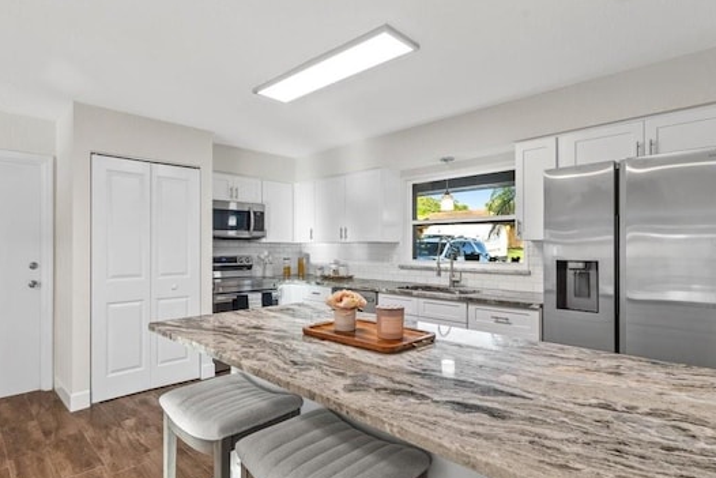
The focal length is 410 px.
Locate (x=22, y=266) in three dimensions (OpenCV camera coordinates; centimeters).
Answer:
(-300, 24, 360)

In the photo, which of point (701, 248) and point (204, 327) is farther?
point (701, 248)

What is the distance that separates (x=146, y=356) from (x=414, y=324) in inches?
111

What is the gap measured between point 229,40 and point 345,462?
7.44ft

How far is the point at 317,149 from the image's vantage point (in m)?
5.01

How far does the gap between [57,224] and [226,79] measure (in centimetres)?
218

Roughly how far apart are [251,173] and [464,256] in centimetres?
268

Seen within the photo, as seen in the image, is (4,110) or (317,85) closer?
(317,85)

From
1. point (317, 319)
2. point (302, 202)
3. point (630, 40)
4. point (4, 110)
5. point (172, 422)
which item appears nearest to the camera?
point (172, 422)

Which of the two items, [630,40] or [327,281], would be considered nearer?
[630,40]

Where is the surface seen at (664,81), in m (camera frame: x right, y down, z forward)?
(1.99, -1.02, 2.75)

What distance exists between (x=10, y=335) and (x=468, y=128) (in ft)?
14.7

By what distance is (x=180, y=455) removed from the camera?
99.2 inches

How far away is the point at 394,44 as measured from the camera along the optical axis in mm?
2264

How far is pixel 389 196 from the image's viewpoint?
4463mm

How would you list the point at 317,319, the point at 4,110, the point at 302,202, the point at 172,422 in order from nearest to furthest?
the point at 172,422 → the point at 317,319 → the point at 4,110 → the point at 302,202

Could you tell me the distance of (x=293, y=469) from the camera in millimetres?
1056

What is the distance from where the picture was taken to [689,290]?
235cm

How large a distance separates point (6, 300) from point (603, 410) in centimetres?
446

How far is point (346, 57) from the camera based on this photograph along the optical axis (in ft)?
7.88

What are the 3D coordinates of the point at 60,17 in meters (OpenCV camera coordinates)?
(-1.53, -1.14, 2.09)

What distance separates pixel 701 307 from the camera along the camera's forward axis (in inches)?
91.3

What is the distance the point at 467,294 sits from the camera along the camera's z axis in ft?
11.5
